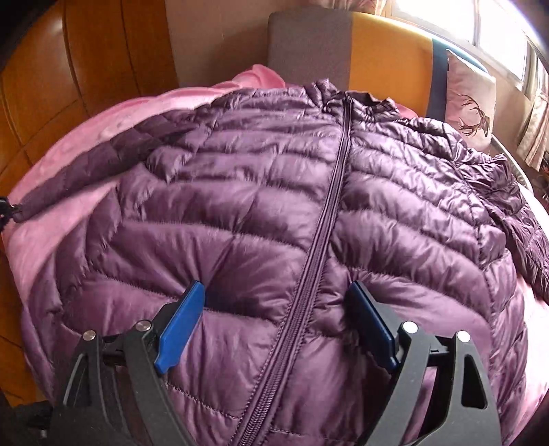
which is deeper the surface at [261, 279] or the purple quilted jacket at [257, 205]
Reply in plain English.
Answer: Ranking the surface at [261, 279] and the purple quilted jacket at [257, 205] by depth, the farther comes out as the purple quilted jacket at [257, 205].
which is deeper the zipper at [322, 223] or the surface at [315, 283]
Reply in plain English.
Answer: Ranking the zipper at [322, 223] and the surface at [315, 283] by depth, the farther comes out as the zipper at [322, 223].
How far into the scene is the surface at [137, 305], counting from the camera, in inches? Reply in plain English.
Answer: From the viewpoint of this photo, the surface at [137, 305] is 4.0 inches away.
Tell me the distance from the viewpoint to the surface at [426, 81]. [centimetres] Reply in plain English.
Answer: The surface at [426, 81] appears at a camera distance of 57.1 centimetres.
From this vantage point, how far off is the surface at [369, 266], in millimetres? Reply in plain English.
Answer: Measured from the camera, the surface at [369, 266] is 121 millimetres away.
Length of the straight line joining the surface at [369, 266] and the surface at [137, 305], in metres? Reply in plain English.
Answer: The straight-line distance between the surface at [369, 266] and the surface at [137, 305] is 0.144 metres.
